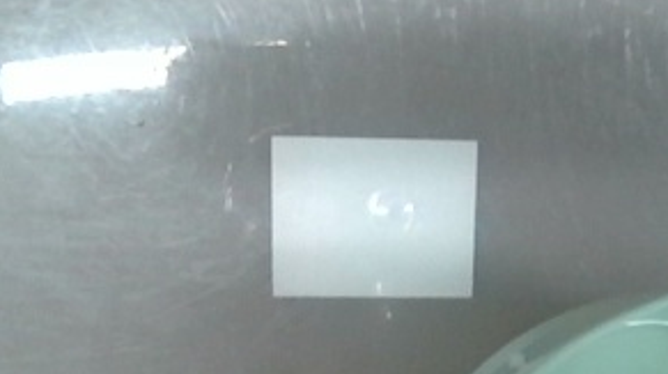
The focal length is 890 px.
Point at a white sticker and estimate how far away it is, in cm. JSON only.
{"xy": [373, 214], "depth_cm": 20.0}
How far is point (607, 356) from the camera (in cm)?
18.1
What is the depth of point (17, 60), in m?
0.187
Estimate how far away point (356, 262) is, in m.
0.202
